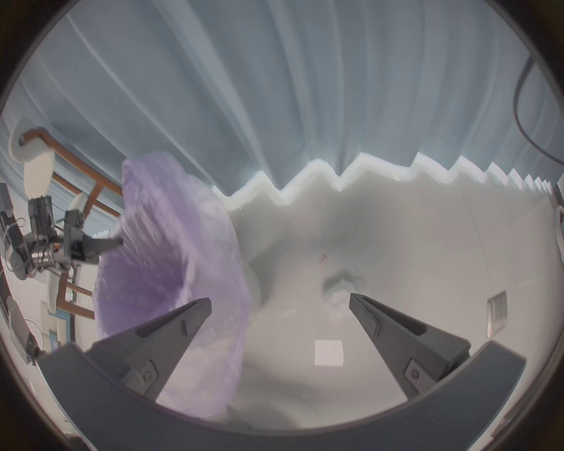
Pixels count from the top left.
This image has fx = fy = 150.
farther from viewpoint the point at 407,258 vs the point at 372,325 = point at 407,258
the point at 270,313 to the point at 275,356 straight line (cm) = 11.4
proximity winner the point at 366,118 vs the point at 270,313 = point at 366,118
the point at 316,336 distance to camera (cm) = 30.9
